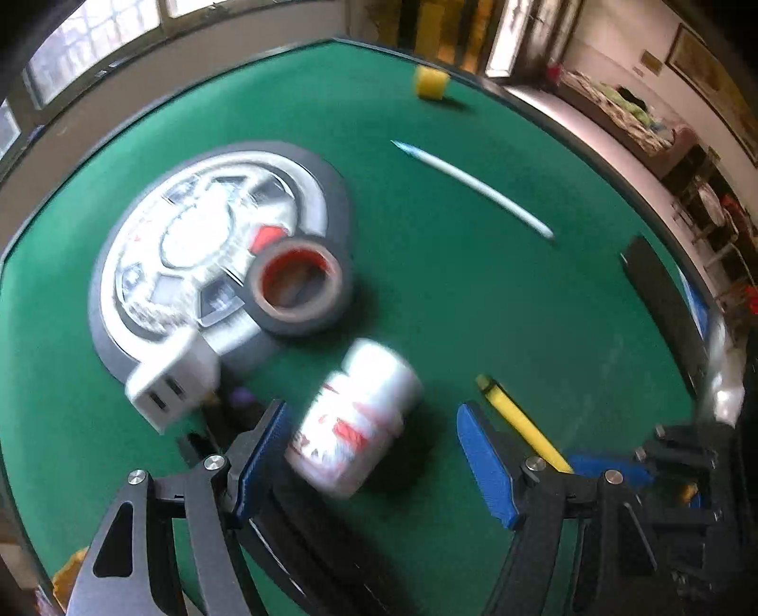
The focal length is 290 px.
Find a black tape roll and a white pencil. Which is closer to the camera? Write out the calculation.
Black tape roll: pixel (275, 270), depth ~ 15.3 cm
White pencil: pixel (411, 150), depth ~ 21.0 cm
Depths: 15.3 < 21.0
Closer to the camera: black tape roll
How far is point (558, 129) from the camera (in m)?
0.264
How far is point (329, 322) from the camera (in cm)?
14.3
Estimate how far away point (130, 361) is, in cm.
14.0
